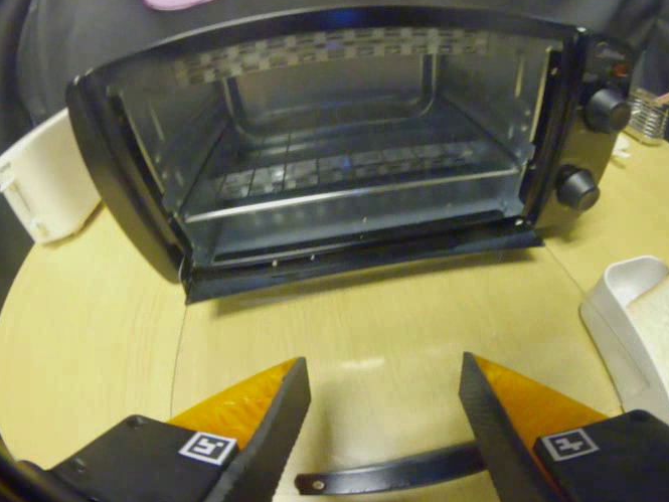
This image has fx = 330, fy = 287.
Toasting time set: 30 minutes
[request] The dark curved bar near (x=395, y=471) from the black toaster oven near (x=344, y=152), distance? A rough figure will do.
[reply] About 28 cm
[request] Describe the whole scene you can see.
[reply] I see a pale wooden table with a black toaster oven at its far side, its wire rack visible inside. A white appliance is at the left, and a white container sits at the right edge. My black and orange gripper fingers reach in from the bottom, with a dark curved bar between them.
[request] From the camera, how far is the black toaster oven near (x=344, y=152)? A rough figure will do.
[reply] About 29 cm
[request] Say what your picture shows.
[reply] A black toaster oven stands on a light wooden table, with my two gripper fingers in front of it.
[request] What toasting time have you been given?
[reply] 30 minutes
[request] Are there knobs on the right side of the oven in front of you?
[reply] Yes, there are.
